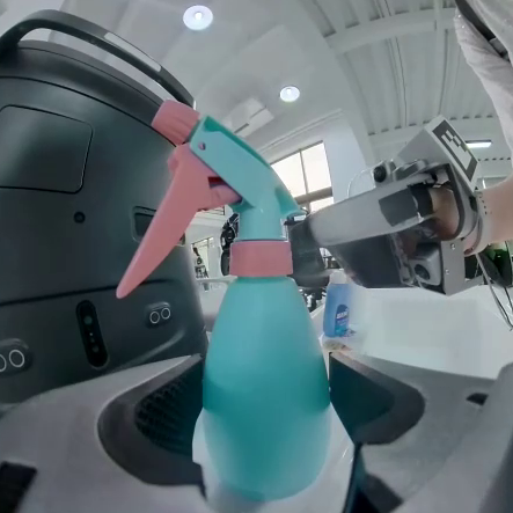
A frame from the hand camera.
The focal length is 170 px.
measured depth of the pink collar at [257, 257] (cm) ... 8.2
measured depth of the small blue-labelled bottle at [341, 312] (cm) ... 27.4
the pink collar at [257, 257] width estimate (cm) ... 1.7
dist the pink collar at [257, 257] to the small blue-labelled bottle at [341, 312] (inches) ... 9.7
